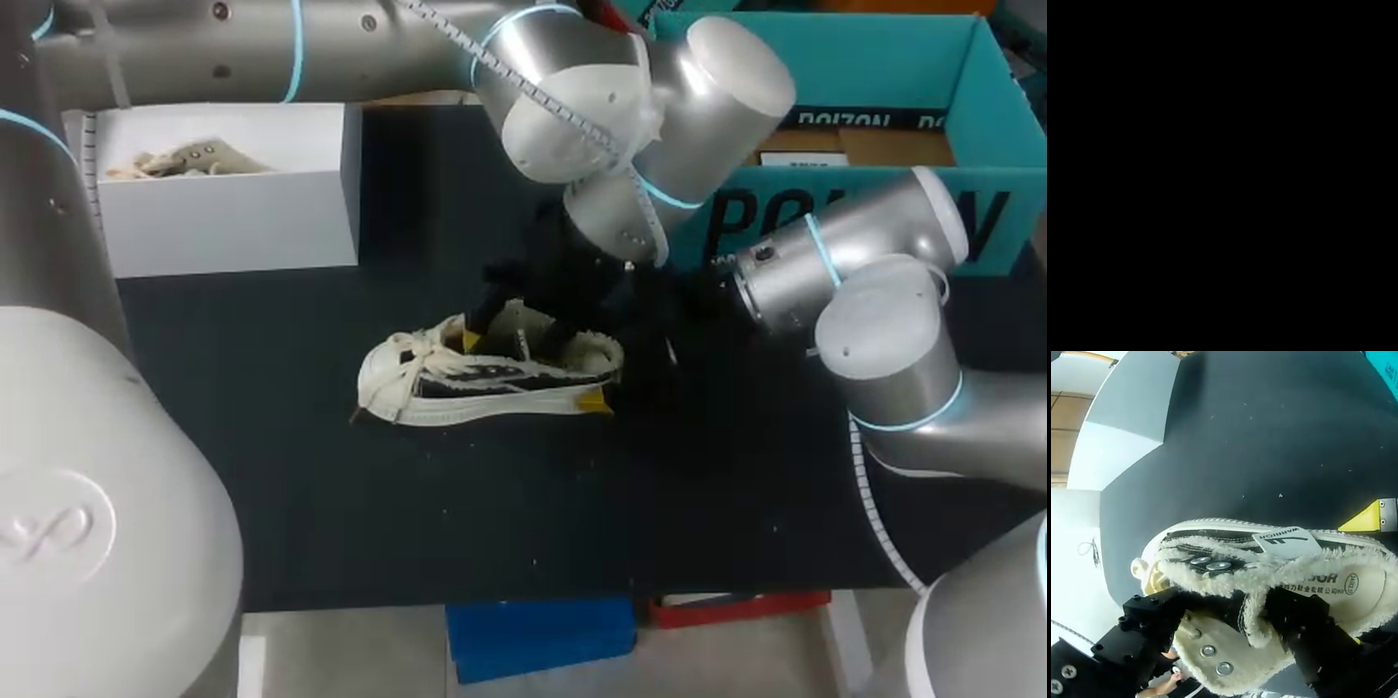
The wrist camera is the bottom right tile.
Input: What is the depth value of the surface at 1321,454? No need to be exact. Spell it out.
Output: Twelve centimetres
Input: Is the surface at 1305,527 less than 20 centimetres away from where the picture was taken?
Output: Yes
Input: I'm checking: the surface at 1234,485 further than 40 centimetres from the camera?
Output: No
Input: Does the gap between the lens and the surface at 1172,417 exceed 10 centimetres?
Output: Yes
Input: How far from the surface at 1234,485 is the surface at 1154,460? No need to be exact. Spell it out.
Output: Seventeen centimetres
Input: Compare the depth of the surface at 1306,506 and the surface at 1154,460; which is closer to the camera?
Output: The surface at 1306,506
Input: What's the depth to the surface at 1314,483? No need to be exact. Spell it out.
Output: Twelve centimetres
